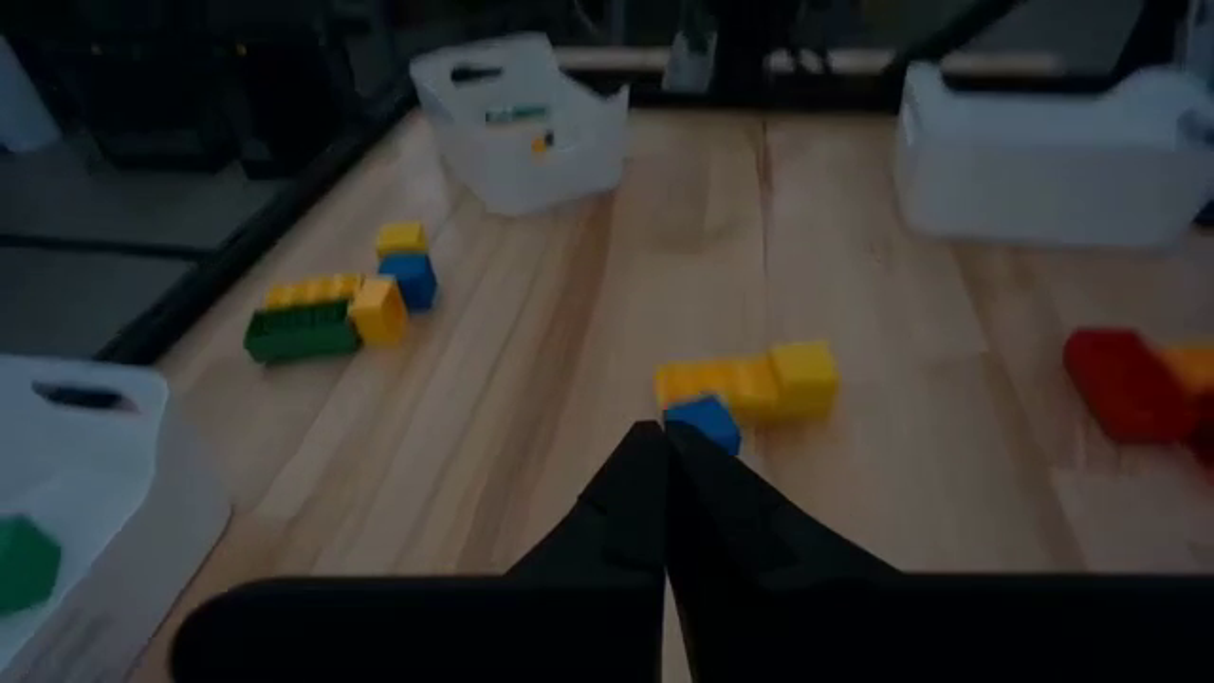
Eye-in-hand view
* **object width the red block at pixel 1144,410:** 1.7 in
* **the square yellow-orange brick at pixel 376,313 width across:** 1.4 in
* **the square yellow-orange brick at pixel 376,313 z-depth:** 15.0 in
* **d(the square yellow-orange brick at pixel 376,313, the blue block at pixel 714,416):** 8.6 in
